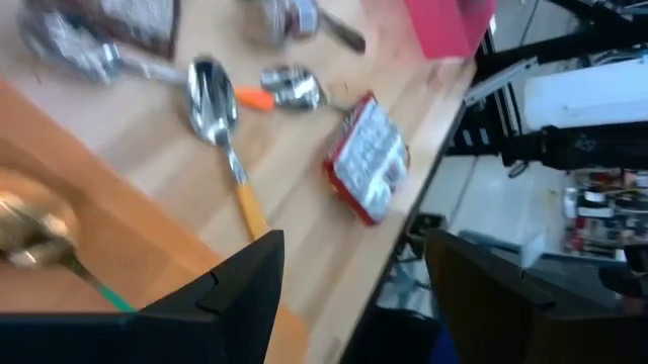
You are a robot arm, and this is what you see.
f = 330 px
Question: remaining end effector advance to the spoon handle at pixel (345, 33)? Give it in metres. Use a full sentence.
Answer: The fingertips would draw level with the spoon handle at pixel (345, 33) after a forward move of 0.306 m.

